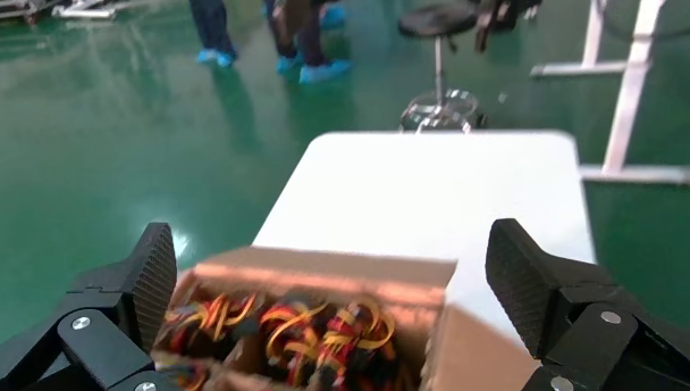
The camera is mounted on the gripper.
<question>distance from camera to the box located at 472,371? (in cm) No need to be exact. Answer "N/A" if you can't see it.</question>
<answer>38</answer>
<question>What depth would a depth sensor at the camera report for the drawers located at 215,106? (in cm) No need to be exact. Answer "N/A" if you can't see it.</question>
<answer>N/A</answer>
